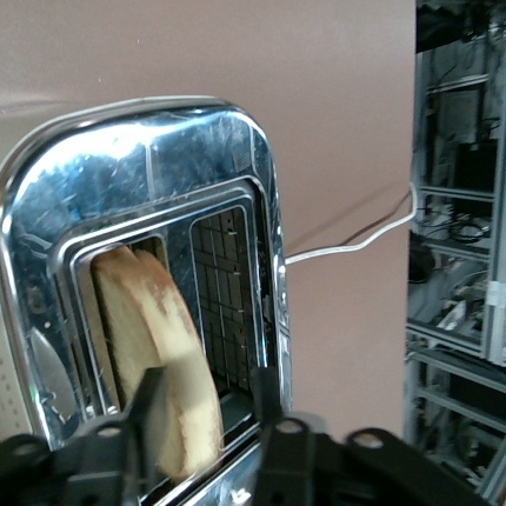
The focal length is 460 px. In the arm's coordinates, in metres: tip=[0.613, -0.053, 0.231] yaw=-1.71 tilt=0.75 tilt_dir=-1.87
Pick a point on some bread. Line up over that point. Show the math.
Bread: at (158, 353)
Going straight down, the gripper lands at: (158, 356)
Error right in the image ≈ 0.000 m
Error up in the image ≈ 0.001 m
Image right, in the arm's axes = (cos(yaw), sin(yaw)) = (cos(-1.71), sin(-1.71)) = (-0.139, -0.990)
Image up, in the arm's axes = (-sin(yaw), cos(yaw)) = (0.990, -0.139)
Move = error right × image right + error up × image up = 0.000 × (-0.139, -0.990) + 0.001 × (0.990, -0.139) = (0.001, 0.000) m
New position = tip + move = (0.613, -0.053) + (0.001, 0.000) = (0.614, -0.053) m
Length of the move = √(0.001² + 0.000²) = 0.001 m
Lined up before moving (within 0.02 m)? 0.001 < 0.02, so yes
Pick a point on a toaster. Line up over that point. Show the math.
Toaster: at (122, 186)
Going straight down, the gripper lands at: (158, 356)
Error right in the image ≈ -0.003 m
Error up in the image ≈ 0.069 m
Image right, in the arm's axes = (cos(yaw), sin(yaw)) = (cos(-1.71), sin(-1.71)) = (-0.139, -0.990)
Image up, in the arm's axes = (-sin(yaw), cos(yaw)) = (0.990, -0.139)
Move = error right × image right + error up × image up = -0.003 × (-0.139, -0.990) + 0.069 × (0.990, -0.139) = (0.069, -0.007) m
New position = tip + move = (0.613, -0.053) + (0.069, -0.007) = (0.682, -0.060) m
Length of the move = √(0.069² + (-0.007)²) = 0.069 m
Lined up before moving (within 0.02 m)? 0.069 ≥ 0.02, so no
